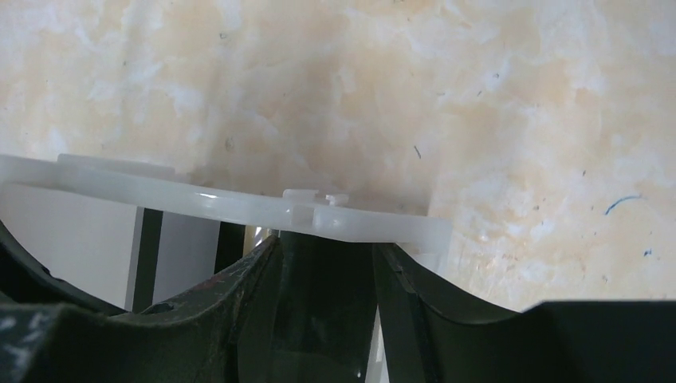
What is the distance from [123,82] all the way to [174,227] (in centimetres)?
9.3

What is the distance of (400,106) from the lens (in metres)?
0.184

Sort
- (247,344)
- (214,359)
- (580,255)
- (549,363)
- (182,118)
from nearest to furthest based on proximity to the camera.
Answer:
(549,363) < (214,359) < (247,344) < (580,255) < (182,118)

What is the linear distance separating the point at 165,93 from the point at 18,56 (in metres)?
0.103

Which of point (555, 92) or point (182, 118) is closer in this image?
point (555, 92)

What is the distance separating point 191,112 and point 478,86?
0.526 ft

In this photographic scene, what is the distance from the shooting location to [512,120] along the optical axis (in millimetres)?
177

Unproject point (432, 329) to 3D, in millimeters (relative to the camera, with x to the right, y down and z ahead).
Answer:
(18, 26, 65)

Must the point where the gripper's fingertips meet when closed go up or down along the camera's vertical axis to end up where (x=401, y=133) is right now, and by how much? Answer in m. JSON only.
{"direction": "up", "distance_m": 0.053}

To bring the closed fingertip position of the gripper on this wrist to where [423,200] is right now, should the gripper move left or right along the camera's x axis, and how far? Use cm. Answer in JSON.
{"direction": "right", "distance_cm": 4.9}

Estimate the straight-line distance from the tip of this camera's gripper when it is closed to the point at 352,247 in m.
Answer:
0.037

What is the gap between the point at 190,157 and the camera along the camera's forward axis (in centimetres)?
20.0

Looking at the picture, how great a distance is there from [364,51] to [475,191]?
0.314 ft

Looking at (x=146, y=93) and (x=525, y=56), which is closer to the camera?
(x=525, y=56)

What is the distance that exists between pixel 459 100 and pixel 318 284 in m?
0.123

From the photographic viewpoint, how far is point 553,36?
174 mm

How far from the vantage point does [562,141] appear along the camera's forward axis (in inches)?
6.85

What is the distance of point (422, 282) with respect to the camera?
3.63 inches

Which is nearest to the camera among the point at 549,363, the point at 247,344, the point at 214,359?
the point at 549,363

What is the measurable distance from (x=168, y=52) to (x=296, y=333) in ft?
0.583

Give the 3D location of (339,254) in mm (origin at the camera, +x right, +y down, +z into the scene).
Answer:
(1, 32, 184)

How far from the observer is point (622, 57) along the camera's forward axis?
6.69 inches

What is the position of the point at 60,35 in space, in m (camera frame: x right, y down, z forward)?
(-0.172, -0.098, 0.211)

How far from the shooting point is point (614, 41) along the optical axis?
17.0cm

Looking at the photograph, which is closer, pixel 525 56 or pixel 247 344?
pixel 247 344

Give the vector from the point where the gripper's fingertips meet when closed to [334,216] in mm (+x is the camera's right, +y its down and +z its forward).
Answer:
(2, -10, 6)

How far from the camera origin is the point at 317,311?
0.611 ft
